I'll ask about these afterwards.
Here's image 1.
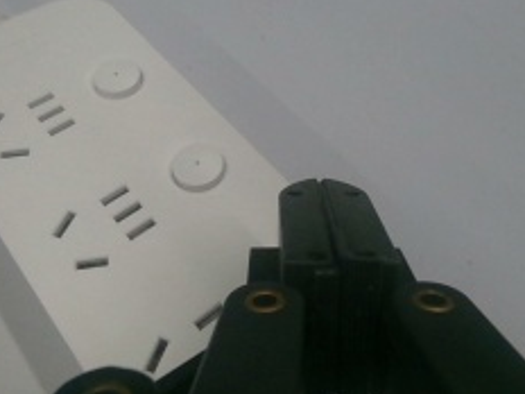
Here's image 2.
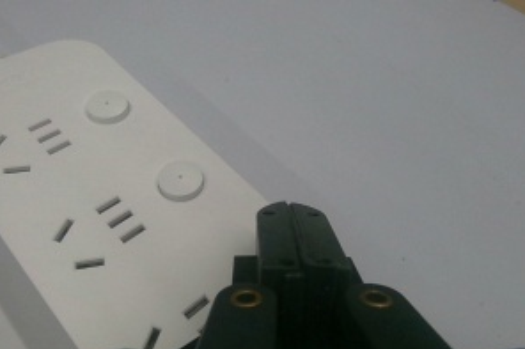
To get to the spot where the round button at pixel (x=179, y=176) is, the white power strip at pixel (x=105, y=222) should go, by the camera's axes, 2.0 cm right, 1.4 cm up and 1.0 cm forward.
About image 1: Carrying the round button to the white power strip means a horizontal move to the left in the frame.
